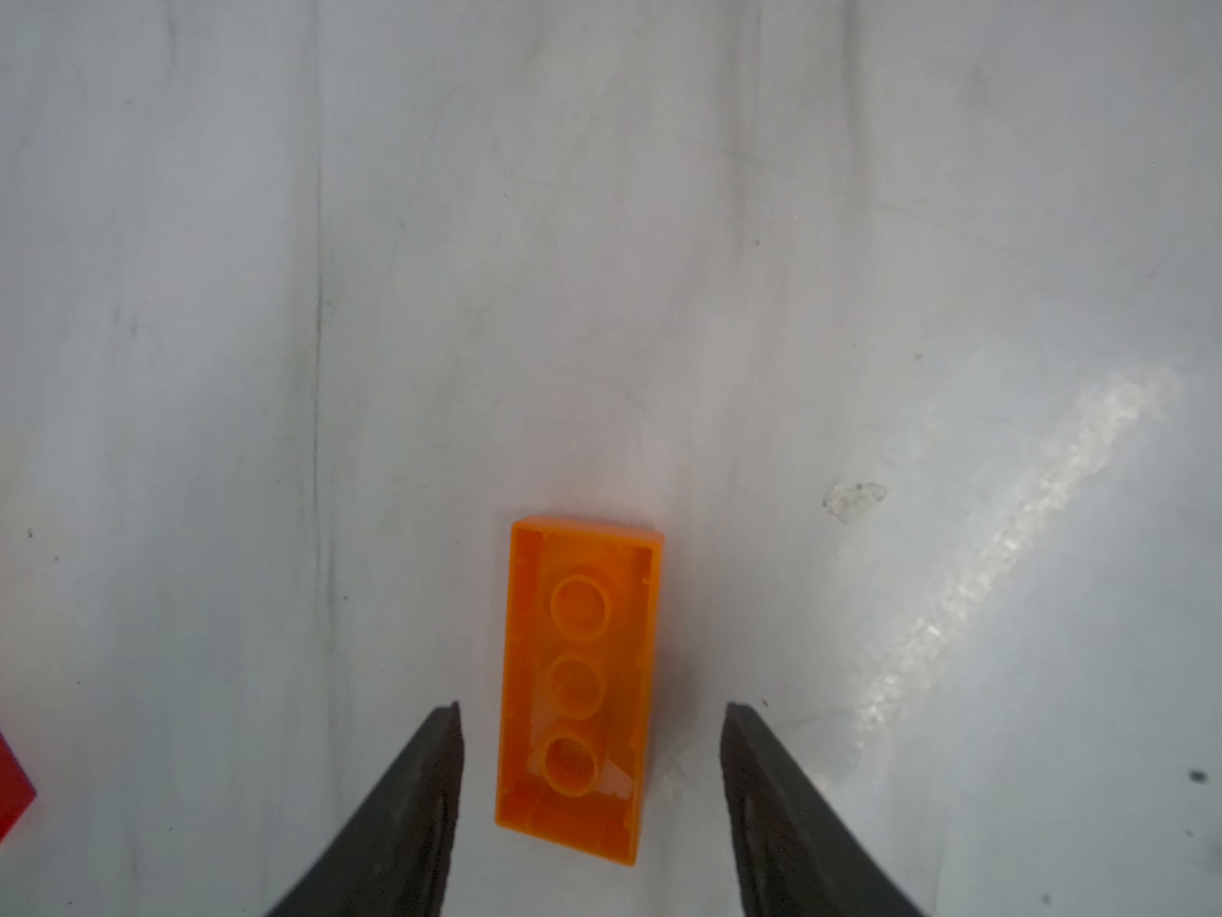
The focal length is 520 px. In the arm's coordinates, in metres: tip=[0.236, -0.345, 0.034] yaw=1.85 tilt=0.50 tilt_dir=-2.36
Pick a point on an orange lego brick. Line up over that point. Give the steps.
Orange lego brick: at (583, 568)
Spot straight below the gripper: (609, 706)
Error right in the image ≈ -0.006 m
Error up in the image ≈ 0.026 m
Image right, in the arm's axes = (cos(yaw), sin(yaw)) = (cos(1.85), sin(1.85)) = (-0.276, 0.961)
Image up, in the arm's axes = (-sin(yaw), cos(yaw)) = (-0.961, -0.276)
Move = error right × image right + error up × image up = -0.006 × (-0.276, 0.961) + 0.026 × (-0.961, -0.276) = (-0.023, -0.013) m
Goal = tip + move = (0.236, -0.345) + (-0.023, -0.013) = (0.213, -0.358) m
Distance to move = √((-0.023)² + (-0.013)²) = 0.026 m
Lined up to begin with (within 0.02 m)? 0.026 ≥ 0.02, so no
